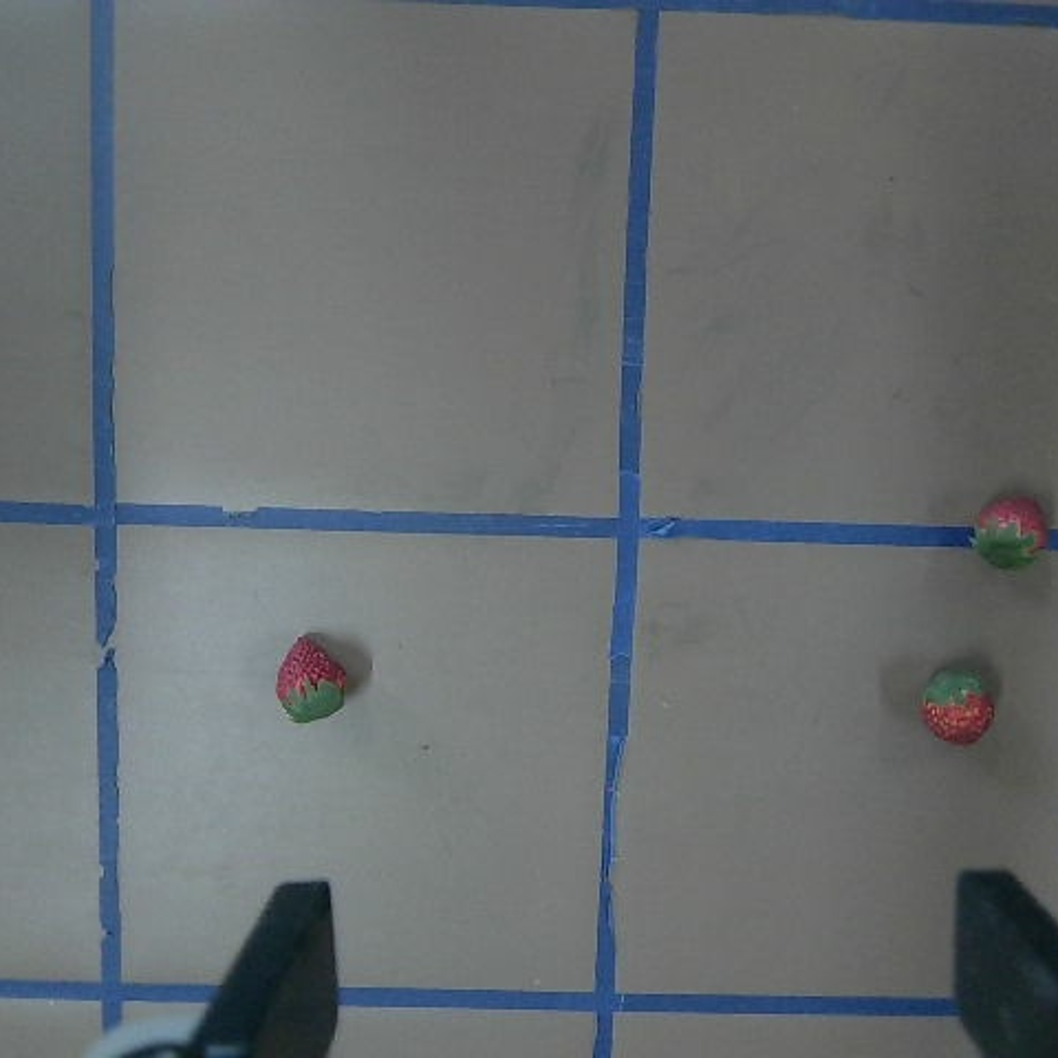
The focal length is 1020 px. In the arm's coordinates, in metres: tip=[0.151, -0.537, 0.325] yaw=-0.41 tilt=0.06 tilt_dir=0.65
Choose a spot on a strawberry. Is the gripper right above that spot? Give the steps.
Strawberry: pixel (309, 677)
Where the gripper would land: (575, 617)
Error right in the picture: about -0.120 m
Error up in the picture: about -0.020 m
Picture right, in the arm's axes = (cos(yaw), sin(yaw)) = (cos(-0.41), sin(-0.41)) = (0.917, -0.399)
Picture up, in the arm's axes = (-sin(yaw), cos(yaw)) = (0.399, 0.917)
Move = error right * picture right + error up * picture up = -0.120 * (0.917, -0.399) + (-0.020) * (0.399, 0.917) = (-0.118, 0.030) m
Target = tip + move = (0.151, -0.537) + (-0.118, 0.030) = (0.033, -0.507) m
Distance to move = sqrt((-0.118)^2 + 0.030^2) = 0.122 m
Lined up (within 0.02 m)? 0.122 >= 0.02, so no
